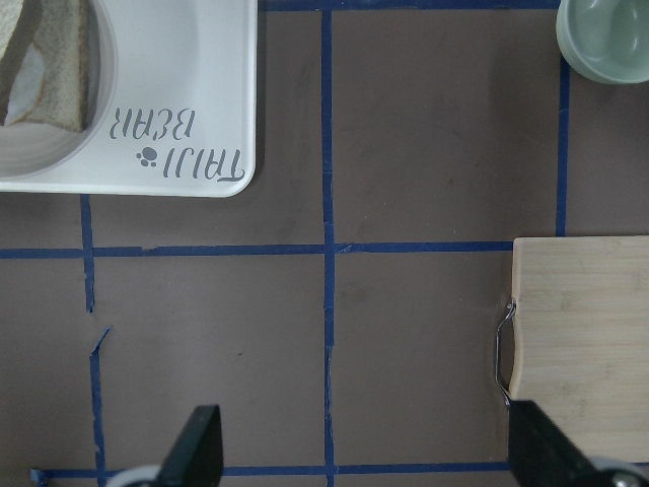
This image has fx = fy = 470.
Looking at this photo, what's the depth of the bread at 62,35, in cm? around 40.4 cm
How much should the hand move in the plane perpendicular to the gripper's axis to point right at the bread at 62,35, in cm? 24.2 cm left, then 21.6 cm up
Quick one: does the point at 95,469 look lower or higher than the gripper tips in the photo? lower
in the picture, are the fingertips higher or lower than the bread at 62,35 lower
